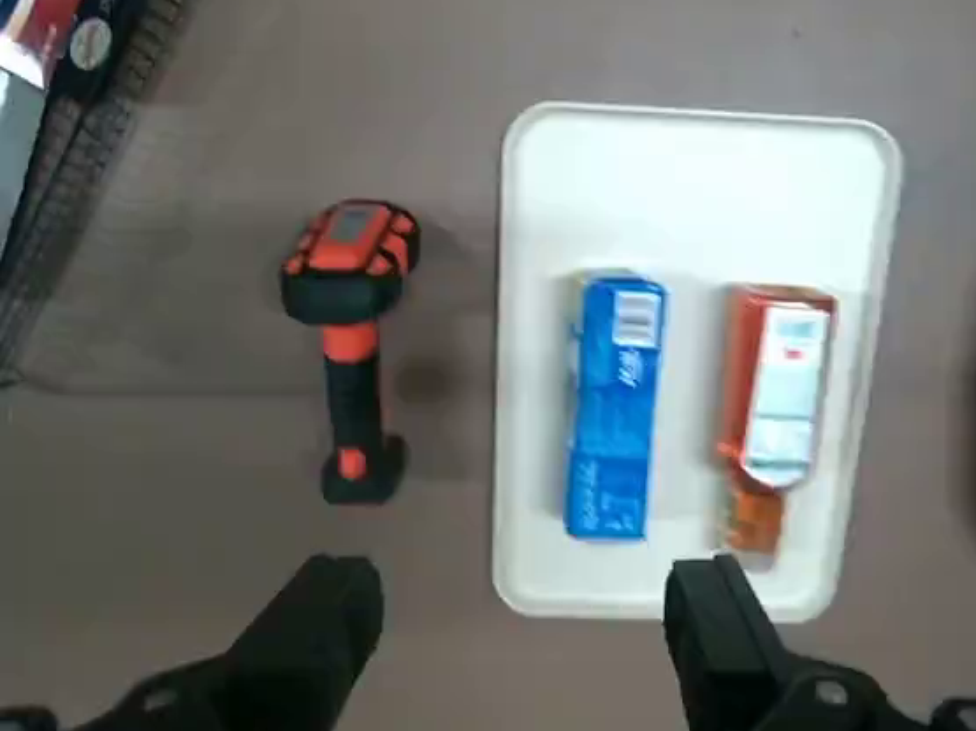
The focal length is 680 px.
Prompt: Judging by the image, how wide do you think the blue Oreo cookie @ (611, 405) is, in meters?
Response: approx. 0.054 m

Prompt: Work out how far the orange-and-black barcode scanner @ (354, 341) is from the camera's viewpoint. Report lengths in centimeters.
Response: approx. 40.4 cm

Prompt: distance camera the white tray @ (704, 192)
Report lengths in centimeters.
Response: approx. 46.5 cm

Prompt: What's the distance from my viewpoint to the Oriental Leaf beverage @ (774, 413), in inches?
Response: approx. 17.3 in

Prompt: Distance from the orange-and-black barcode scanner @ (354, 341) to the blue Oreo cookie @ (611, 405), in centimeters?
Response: approx. 16.4 cm

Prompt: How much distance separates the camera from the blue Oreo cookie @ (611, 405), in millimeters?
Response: approx. 442 mm

